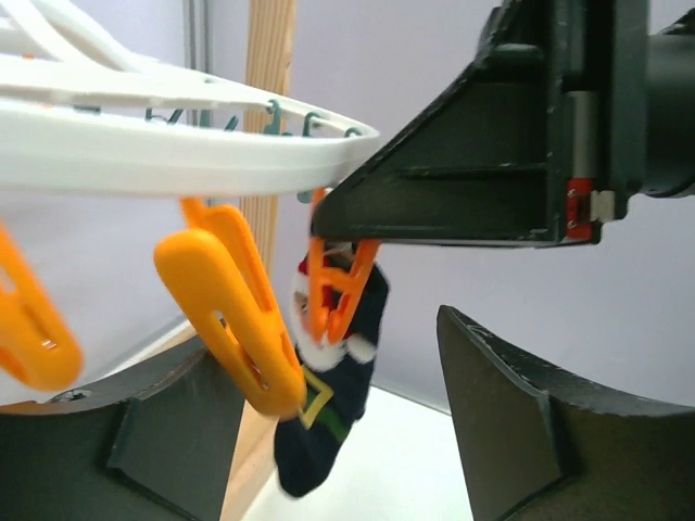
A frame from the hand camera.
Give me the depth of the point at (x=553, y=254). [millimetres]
573 mm.
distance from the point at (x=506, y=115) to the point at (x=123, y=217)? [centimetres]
62 cm.
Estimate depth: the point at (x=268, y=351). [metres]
0.10 m.
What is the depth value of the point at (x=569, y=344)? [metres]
0.61 m.
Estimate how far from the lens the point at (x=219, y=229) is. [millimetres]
104 mm.
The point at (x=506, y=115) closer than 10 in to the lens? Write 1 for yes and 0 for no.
1
